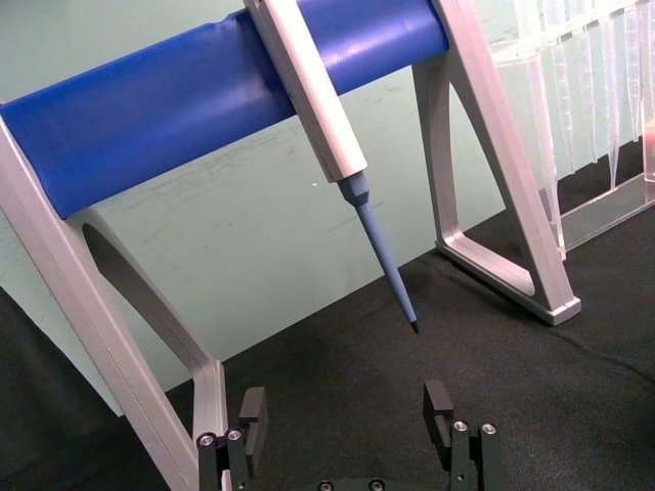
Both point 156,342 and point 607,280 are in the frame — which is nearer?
point 607,280

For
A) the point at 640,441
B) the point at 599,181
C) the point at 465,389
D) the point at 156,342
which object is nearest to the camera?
the point at 640,441

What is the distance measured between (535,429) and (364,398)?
11.6 centimetres

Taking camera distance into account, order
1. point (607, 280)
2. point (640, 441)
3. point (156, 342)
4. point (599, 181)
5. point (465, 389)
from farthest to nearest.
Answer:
point (156, 342) → point (599, 181) → point (607, 280) → point (465, 389) → point (640, 441)

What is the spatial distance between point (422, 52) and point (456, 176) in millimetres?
565

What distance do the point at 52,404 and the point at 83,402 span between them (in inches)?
1.67

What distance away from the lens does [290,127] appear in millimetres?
676

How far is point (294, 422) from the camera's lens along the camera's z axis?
30.4 centimetres

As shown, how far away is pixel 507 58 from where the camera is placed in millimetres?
315

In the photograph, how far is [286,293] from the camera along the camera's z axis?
2.523 ft

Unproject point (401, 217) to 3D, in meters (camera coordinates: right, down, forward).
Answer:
(0.141, -0.043, 0.787)

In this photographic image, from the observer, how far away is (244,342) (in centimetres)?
77.0

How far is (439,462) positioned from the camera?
0.245 metres

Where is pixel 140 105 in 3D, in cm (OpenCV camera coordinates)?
(-11.3, -8.0, 24.0)

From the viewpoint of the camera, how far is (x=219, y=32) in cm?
24.2

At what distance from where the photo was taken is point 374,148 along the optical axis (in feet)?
2.375

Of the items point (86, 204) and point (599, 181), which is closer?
point (86, 204)

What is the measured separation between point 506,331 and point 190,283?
1.775ft

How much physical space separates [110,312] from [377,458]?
0.191 metres

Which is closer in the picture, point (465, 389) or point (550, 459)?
point (550, 459)

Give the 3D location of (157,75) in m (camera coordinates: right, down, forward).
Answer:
(-0.103, -0.099, 0.240)

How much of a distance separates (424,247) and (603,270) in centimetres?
49.0

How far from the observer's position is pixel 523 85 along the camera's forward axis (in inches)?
30.03
